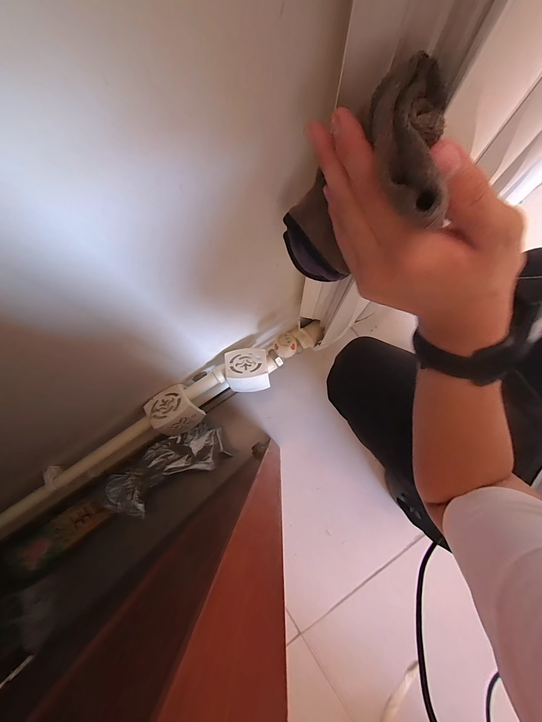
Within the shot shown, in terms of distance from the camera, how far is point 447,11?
0.395 feet

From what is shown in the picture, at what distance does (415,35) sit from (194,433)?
0.70 meters

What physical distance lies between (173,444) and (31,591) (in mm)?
424

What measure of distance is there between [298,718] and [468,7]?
120.0 cm

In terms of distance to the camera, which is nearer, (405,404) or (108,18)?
(108,18)

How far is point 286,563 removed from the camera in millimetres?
594

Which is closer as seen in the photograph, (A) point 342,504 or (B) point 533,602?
(B) point 533,602

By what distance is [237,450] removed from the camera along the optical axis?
708 mm

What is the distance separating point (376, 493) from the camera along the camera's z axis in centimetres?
72.8

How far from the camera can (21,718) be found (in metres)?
0.33

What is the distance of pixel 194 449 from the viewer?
26.29 inches

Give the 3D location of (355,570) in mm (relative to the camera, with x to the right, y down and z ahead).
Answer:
(205, 506, 646)

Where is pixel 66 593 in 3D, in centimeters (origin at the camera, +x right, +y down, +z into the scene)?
(-48.3, 55.1, 63.2)

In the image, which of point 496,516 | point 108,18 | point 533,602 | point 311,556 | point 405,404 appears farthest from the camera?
point 311,556

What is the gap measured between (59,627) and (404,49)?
104.2cm

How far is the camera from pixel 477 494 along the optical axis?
23.7cm

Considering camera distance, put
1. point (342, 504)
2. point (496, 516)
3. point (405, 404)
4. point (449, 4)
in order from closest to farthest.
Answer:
point (449, 4), point (496, 516), point (405, 404), point (342, 504)

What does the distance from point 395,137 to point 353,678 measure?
3.081 feet

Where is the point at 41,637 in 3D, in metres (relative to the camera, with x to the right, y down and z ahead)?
(-0.505, 0.611, 0.589)

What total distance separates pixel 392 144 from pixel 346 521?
78.2cm

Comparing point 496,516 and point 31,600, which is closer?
point 496,516

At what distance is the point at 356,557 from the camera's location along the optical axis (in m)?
0.66

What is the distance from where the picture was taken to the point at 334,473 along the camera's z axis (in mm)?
732
